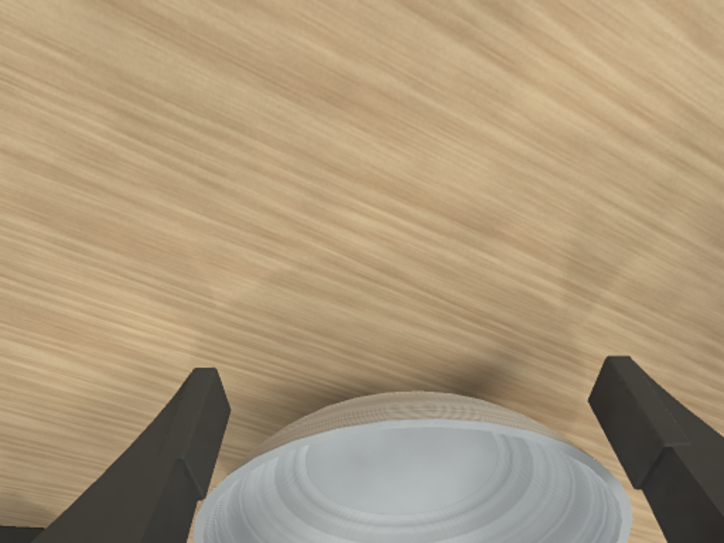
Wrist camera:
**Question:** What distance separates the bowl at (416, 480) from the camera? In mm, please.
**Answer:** 170mm

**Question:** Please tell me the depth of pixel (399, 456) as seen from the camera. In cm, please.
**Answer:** 16.1cm

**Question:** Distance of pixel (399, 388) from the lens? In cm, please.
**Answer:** 14.6cm

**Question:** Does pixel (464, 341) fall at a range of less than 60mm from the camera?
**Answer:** nope

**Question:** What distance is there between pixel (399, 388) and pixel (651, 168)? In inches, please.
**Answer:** 3.8in

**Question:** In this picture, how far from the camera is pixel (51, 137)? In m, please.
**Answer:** 0.099m

